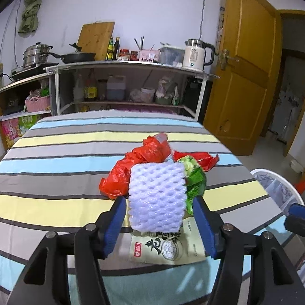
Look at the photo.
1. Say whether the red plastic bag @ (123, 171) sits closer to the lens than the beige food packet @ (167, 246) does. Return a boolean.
false
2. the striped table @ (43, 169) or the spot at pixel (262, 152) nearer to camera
the striped table @ (43, 169)
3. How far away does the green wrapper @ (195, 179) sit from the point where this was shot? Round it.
15 cm
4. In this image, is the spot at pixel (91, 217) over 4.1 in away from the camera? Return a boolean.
true
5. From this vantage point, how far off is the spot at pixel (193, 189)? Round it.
16 cm
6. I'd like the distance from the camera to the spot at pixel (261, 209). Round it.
18 cm
